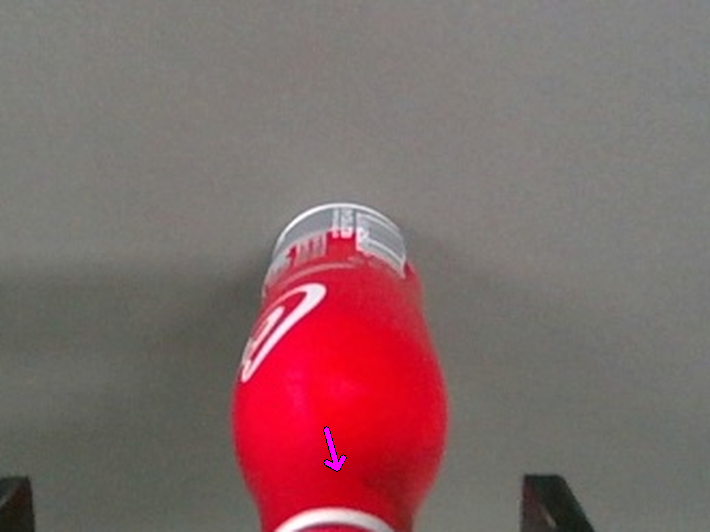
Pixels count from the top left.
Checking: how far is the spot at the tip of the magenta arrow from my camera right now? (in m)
Approx. 0.161m.
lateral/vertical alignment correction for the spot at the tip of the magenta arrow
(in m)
Right by 0.013m, up by 0.002m.
